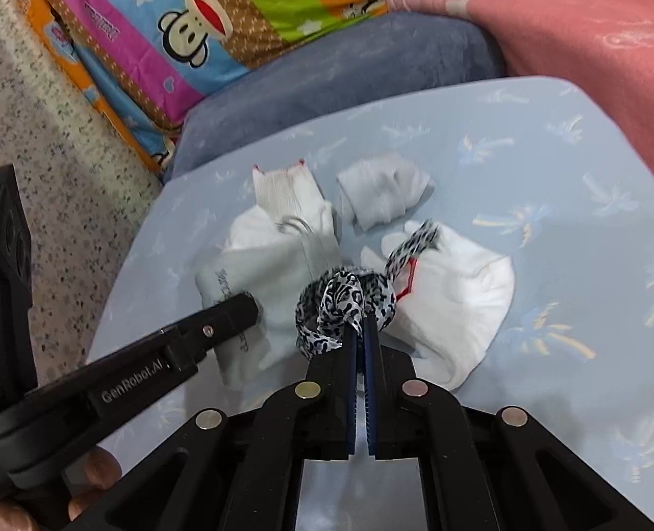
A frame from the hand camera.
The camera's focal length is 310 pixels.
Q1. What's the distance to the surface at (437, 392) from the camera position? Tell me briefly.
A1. About 7.3 centimetres.

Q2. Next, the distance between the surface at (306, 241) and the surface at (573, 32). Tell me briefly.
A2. Close to 45.6 centimetres.

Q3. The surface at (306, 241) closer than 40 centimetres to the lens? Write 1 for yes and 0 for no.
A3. 1

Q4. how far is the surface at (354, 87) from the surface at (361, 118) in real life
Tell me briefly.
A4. 21.5 centimetres

